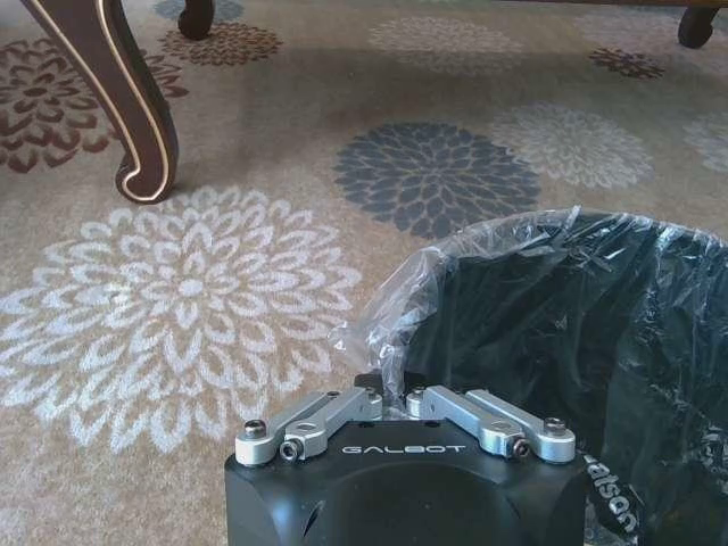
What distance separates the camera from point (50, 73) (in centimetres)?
97.5

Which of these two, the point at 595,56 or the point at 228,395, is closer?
the point at 228,395

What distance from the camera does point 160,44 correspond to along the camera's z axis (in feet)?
3.69

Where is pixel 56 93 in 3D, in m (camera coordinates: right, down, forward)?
(-0.641, -0.385, 0.920)

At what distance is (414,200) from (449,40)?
79.5 cm

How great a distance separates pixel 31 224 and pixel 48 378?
288 mm

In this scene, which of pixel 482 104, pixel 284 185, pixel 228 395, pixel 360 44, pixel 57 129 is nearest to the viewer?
pixel 228 395

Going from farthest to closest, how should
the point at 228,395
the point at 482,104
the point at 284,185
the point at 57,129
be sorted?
1. the point at 482,104
2. the point at 57,129
3. the point at 284,185
4. the point at 228,395

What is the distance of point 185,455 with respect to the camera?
0.45 m

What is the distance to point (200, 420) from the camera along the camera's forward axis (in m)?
0.48

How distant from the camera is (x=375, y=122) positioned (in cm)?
94.0

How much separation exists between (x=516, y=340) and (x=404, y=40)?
1.26 meters

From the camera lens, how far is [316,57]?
1.15 meters

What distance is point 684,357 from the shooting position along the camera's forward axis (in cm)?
22.1

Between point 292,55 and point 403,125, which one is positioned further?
point 292,55

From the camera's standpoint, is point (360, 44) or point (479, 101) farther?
point (360, 44)

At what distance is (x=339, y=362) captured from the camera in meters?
0.54

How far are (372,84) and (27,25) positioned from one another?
2.938 ft

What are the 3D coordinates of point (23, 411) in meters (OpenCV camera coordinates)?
(-0.361, 0.139, 0.469)

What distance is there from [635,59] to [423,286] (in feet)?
4.96

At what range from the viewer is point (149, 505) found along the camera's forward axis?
41.7 centimetres

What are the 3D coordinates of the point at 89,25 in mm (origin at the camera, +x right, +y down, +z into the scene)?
(-325, -299, 523)

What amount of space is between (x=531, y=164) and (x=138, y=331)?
29.27 inches
